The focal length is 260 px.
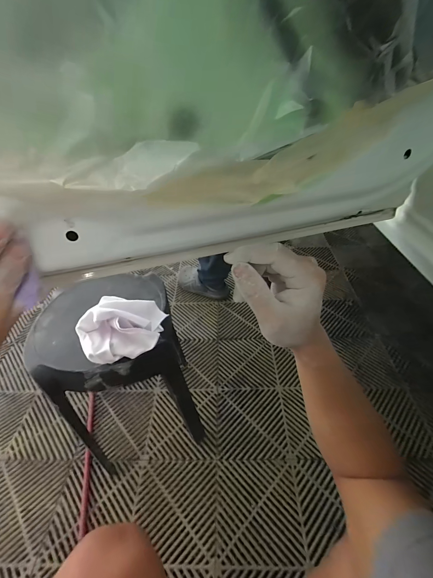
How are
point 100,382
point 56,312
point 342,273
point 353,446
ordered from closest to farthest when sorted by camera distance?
1. point 353,446
2. point 100,382
3. point 56,312
4. point 342,273

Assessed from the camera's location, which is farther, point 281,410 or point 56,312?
point 281,410

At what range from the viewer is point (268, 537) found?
0.603 m

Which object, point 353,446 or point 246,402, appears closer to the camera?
point 353,446

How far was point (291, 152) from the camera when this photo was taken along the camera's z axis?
0.600 feet

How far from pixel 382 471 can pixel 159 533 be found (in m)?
0.577

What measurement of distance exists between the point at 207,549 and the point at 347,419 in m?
0.550

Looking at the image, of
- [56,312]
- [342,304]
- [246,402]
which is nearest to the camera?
[56,312]

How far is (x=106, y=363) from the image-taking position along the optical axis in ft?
1.416

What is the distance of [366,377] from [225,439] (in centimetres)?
53.9

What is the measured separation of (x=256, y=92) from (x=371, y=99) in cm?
7.2

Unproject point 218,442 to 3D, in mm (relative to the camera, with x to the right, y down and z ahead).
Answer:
(5, 441, 759)

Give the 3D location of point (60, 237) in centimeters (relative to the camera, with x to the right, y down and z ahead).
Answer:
(-11.1, -3.7, 18.8)

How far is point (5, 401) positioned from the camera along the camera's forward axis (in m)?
0.883

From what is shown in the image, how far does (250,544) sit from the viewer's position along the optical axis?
595 millimetres

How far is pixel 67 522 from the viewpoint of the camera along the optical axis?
2.092 feet

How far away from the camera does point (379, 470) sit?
307 mm

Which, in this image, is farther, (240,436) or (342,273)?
(342,273)

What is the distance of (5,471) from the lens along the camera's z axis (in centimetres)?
72.9

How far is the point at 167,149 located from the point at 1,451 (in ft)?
3.356

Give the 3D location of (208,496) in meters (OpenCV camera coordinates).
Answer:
(-0.021, 0.518, 0.661)

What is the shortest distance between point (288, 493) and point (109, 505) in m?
0.449

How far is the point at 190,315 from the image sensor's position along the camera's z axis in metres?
1.135
